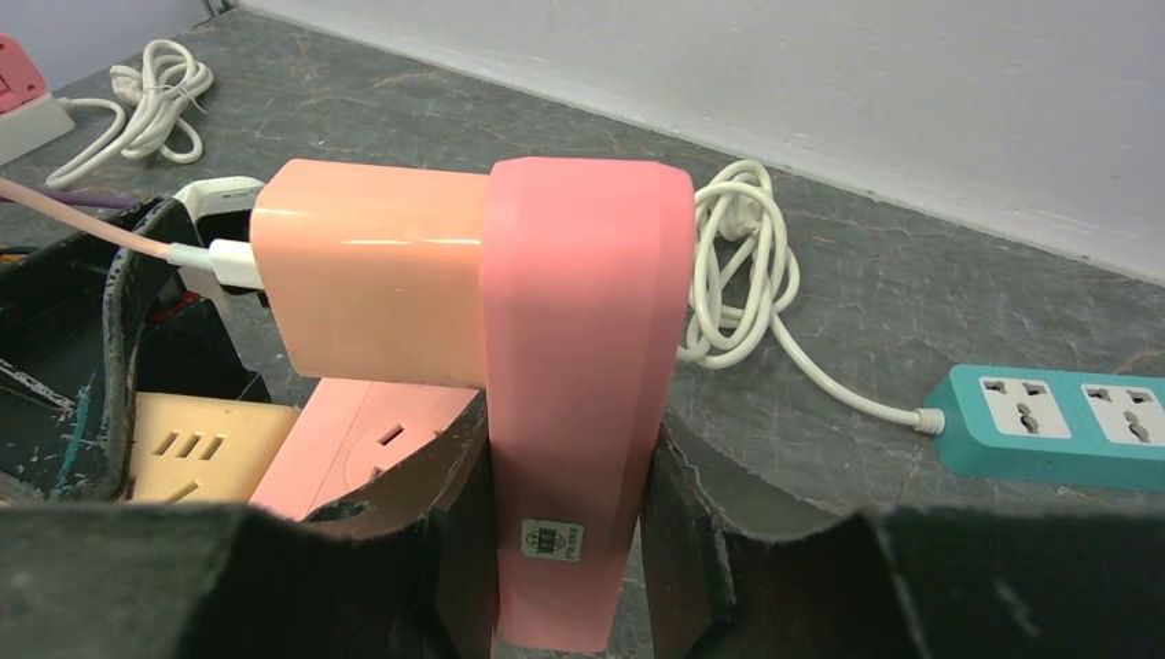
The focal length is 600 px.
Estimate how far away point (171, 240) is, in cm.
20.6
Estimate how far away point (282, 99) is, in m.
0.558
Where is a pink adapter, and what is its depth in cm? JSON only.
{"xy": [455, 280], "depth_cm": 10.2}
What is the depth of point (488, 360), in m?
0.094
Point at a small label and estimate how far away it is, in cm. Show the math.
Location: (551, 538)
Edges: (522, 536), (579, 544)
Span in pixels = sqrt((579 - 522)^2 + (544 - 536)^2) = 58 px
Actual span ≈ 1.2 cm
Depth = focal length * actual span / span in pixels = 600 * 1.2 / 58 = 12.4 cm
